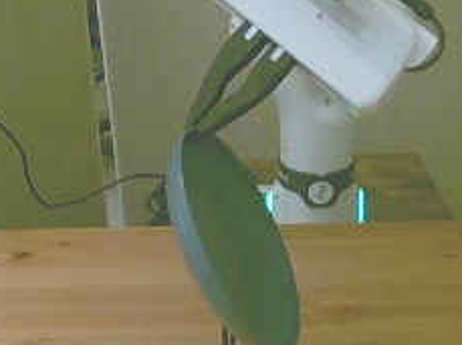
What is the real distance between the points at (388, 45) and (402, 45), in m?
0.010
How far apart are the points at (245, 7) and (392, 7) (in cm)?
11.1
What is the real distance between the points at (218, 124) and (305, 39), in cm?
9.3
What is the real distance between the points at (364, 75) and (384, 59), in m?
0.018
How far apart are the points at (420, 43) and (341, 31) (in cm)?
6.0
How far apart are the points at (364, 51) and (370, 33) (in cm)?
1.5
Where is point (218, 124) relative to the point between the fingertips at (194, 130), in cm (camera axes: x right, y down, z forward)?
1.9, -0.5, -0.1
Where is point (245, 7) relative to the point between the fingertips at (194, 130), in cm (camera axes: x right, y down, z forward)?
3.9, -9.1, -2.1
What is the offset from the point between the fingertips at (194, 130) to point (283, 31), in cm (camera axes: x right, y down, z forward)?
6.8, -7.0, -3.0
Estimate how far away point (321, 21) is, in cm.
59.3
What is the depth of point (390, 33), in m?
0.582
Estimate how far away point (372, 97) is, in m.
0.583
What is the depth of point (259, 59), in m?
0.609
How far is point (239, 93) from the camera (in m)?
0.612
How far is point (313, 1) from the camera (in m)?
0.596
